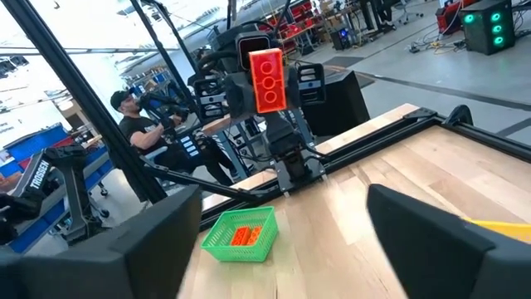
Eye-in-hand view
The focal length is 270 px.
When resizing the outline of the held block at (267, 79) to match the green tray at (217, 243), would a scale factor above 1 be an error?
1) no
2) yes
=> 1
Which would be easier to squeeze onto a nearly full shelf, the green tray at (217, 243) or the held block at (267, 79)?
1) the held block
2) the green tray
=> 1
